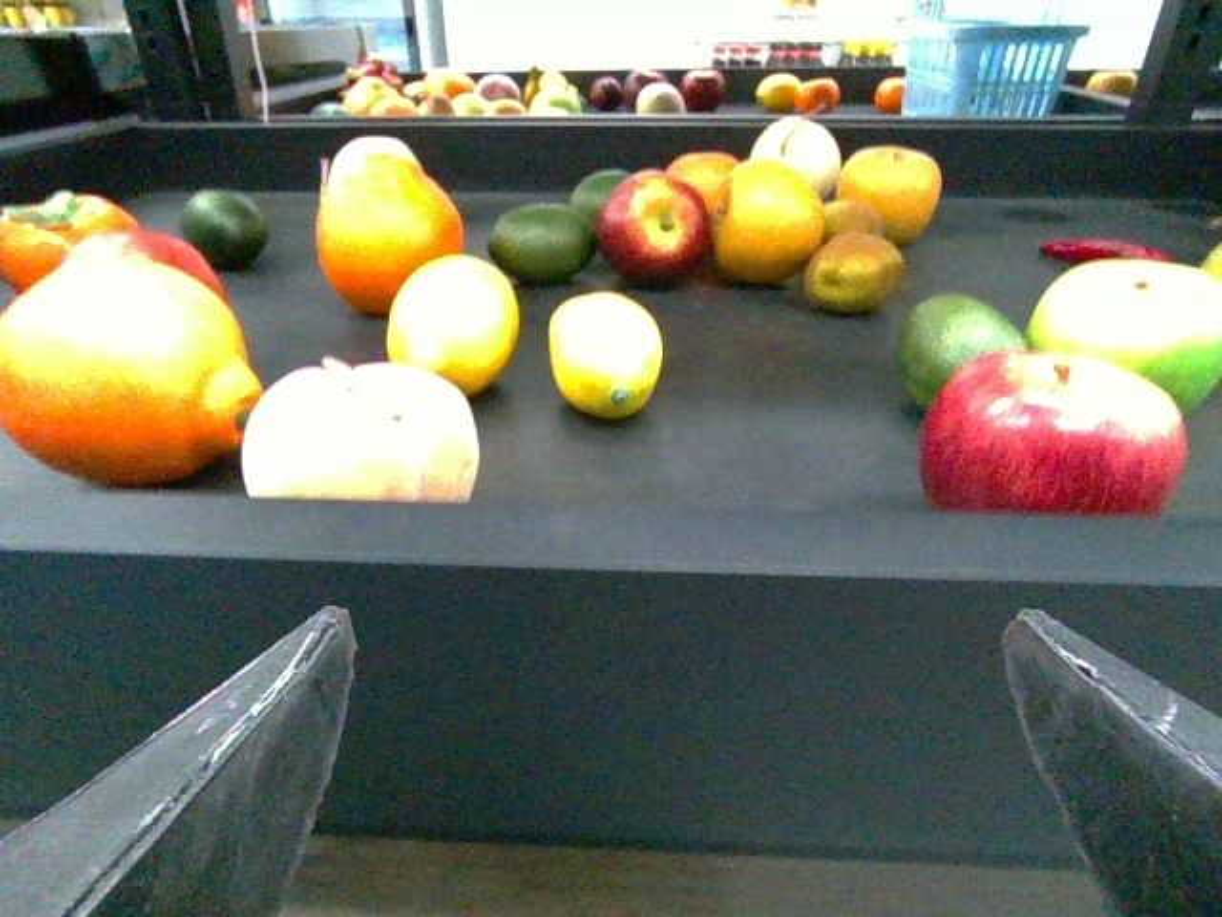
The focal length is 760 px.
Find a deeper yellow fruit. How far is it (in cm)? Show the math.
Pixel: (453, 319)
Edges: (399, 292), (515, 345)
Size in pixels = sqrt((515 - 399)^2 + (345 - 292)^2) = 128 px
Real size: about 6.4 cm
Depth = focal length * real size / size in pixels = 760 * 6.4 / 128 = 38.0 cm
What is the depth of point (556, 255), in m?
0.532
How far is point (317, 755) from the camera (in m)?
0.089
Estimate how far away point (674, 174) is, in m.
0.560
